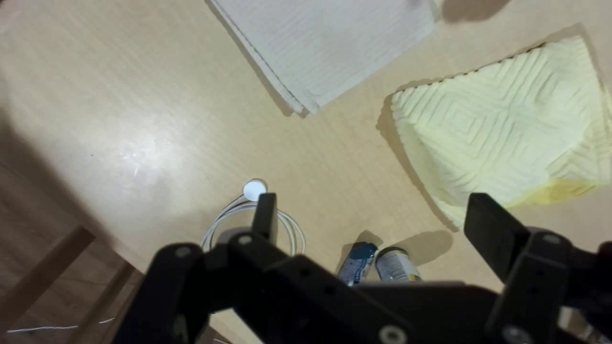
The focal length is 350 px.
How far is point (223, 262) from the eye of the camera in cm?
11.1

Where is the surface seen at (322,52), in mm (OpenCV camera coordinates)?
(15, -128, 373)

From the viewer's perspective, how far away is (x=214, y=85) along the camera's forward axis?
389 mm

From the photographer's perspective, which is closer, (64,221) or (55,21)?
(55,21)

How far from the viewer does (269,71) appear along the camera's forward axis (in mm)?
376

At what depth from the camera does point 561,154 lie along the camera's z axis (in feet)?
1.260

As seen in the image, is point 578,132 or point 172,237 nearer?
point 578,132

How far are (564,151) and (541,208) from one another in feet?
0.432

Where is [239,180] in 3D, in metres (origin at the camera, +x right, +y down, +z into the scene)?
(-0.085, 0.010, 0.434)

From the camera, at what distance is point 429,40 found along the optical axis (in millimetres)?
388

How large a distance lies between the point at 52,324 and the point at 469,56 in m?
1.801

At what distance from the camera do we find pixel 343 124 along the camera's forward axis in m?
0.416

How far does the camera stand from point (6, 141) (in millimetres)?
397

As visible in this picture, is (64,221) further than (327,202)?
Yes

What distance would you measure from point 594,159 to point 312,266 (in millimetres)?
418

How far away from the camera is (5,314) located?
1.508 ft

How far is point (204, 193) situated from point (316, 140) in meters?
0.154

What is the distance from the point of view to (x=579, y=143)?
0.380 metres

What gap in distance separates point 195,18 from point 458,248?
445mm

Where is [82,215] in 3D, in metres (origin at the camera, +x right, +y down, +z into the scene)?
(-0.281, 0.054, 0.438)

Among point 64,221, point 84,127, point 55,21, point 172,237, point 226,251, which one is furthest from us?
point 64,221

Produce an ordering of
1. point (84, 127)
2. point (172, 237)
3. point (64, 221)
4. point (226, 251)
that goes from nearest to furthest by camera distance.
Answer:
point (226, 251) < point (84, 127) < point (172, 237) < point (64, 221)

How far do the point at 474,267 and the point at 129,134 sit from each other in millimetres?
495
